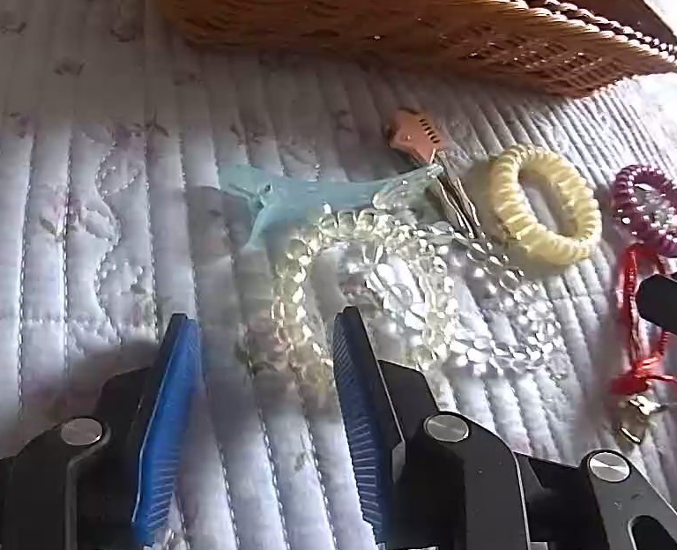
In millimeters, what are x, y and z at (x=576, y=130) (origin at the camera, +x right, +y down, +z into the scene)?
(124, -70, 254)

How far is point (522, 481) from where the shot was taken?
7.2 centimetres

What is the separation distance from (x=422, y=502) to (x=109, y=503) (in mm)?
42

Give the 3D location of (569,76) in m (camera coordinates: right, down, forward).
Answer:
(0.118, -0.093, 0.239)

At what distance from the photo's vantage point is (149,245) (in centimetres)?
13.3

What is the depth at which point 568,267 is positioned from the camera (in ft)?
0.64

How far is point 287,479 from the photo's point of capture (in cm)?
11.8

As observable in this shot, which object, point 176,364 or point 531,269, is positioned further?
point 531,269

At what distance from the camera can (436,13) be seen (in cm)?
16.5

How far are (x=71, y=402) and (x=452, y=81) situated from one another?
199mm

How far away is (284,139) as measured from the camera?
0.17m

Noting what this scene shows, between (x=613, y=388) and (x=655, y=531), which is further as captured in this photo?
(x=613, y=388)

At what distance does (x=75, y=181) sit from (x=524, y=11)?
15.4 cm

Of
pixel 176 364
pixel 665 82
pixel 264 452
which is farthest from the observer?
pixel 665 82

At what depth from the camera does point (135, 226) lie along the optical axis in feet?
0.44

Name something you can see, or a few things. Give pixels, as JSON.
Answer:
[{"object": "clear bead bracelet", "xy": [359, 290]}]

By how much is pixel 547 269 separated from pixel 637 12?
7.17 inches

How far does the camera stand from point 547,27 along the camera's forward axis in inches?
7.00
